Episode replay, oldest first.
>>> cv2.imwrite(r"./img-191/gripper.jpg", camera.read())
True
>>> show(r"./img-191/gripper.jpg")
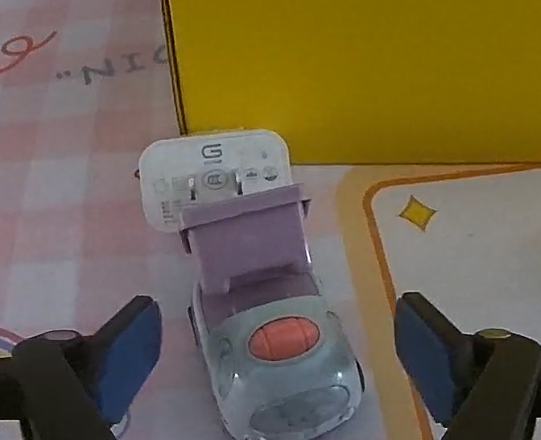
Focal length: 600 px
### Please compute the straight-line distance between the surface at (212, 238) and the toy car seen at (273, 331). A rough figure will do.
3cm

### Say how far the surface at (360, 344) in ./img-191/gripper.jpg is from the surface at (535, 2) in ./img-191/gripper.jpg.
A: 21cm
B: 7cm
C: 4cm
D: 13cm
D

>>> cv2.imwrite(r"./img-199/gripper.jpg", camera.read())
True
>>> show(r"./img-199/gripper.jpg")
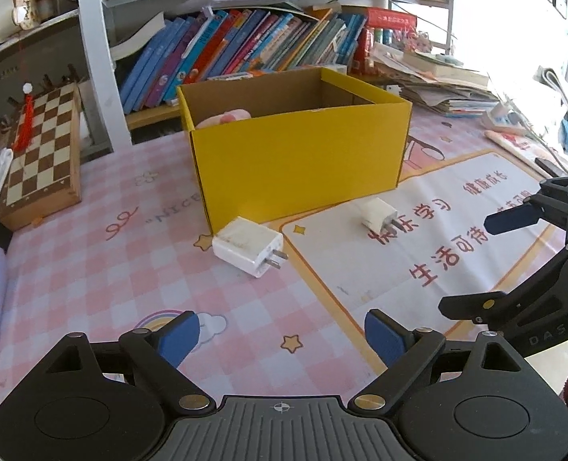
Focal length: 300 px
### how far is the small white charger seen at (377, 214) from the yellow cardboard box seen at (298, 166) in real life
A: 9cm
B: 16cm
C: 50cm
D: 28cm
A

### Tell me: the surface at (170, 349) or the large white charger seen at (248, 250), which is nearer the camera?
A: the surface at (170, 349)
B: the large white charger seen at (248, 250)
A

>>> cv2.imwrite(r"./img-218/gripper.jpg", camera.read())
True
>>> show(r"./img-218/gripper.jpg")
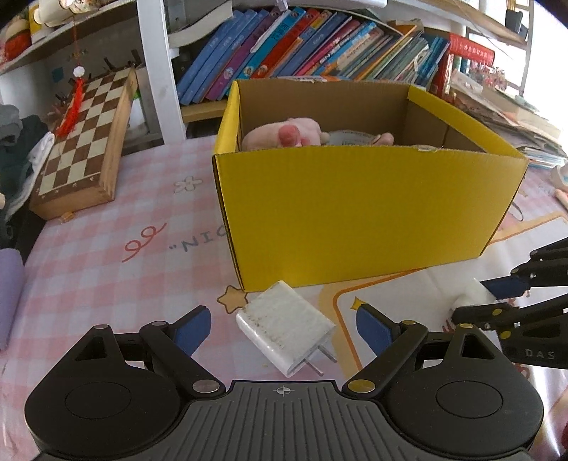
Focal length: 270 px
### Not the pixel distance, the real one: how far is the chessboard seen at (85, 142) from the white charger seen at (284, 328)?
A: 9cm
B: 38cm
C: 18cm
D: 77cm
B

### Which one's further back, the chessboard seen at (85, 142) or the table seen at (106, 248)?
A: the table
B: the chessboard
B

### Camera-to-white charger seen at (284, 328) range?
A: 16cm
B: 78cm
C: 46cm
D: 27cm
A

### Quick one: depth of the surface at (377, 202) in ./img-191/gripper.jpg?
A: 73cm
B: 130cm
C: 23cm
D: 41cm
C

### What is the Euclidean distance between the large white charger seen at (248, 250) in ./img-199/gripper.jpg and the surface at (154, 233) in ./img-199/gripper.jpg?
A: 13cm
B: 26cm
A

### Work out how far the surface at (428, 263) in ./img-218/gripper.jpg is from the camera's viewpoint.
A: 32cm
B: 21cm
B

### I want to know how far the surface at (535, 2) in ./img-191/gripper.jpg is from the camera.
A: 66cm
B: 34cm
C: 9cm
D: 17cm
D

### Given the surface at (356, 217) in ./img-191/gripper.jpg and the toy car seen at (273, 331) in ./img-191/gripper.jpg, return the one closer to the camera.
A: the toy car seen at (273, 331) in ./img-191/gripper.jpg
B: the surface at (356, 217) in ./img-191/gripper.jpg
A

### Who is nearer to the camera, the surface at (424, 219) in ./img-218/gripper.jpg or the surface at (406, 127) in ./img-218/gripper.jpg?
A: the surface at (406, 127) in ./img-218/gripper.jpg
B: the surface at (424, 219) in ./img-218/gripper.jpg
B

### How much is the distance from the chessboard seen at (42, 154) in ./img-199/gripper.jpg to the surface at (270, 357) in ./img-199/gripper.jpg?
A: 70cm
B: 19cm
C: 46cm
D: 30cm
C

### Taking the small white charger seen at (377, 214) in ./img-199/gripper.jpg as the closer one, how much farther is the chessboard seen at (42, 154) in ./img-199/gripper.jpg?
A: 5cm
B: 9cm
A

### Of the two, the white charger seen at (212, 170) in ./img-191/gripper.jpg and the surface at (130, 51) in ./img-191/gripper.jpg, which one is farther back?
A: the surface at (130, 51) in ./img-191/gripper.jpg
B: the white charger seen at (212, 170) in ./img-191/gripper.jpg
A

